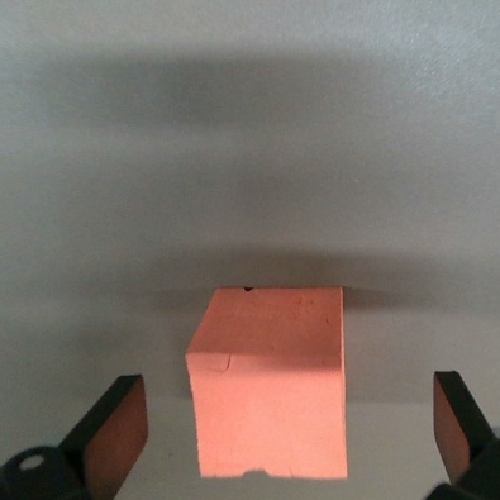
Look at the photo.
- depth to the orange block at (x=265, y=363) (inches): 7.3
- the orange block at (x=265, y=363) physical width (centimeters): 5.8
